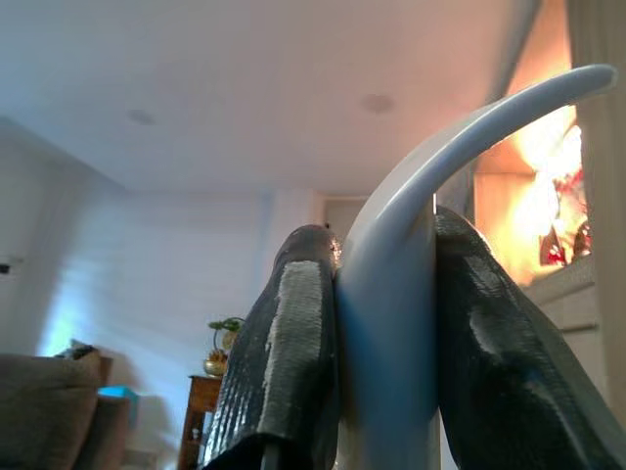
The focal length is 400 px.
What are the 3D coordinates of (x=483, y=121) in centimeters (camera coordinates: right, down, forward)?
(2.8, -1.8, 6.4)

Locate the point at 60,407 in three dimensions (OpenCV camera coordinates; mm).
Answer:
(-542, 381, 844)

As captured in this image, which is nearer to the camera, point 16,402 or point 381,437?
point 381,437

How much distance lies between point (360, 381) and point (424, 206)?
3.3 centimetres

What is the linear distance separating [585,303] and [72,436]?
1.142 meters

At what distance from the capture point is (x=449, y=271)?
6.9 centimetres

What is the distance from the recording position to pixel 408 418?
0.235 ft

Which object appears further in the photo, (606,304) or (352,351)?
(606,304)

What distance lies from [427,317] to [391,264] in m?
0.012

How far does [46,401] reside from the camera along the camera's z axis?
0.840 m

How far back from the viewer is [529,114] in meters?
0.066

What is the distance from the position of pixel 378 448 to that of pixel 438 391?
0.017 meters

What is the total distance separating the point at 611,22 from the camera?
90.9 centimetres

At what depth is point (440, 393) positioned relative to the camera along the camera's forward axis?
0.068 m

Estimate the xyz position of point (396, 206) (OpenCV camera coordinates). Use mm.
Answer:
(14, -4, 67)

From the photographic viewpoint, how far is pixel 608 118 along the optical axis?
86.3 centimetres

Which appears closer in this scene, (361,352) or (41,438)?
(361,352)

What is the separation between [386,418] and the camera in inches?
2.83

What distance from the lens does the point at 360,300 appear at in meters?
0.069
